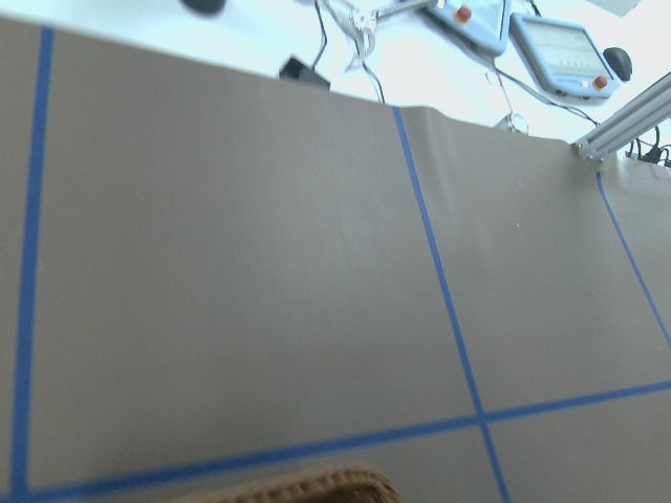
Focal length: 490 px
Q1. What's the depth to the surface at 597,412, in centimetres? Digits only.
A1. 58.6

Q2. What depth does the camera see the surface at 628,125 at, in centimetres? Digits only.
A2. 75.9

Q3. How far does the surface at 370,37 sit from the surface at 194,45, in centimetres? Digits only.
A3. 32.5

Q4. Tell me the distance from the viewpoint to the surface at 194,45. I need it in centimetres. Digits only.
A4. 65.3

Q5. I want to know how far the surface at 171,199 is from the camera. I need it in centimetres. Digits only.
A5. 43.9

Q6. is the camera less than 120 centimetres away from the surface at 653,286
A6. yes

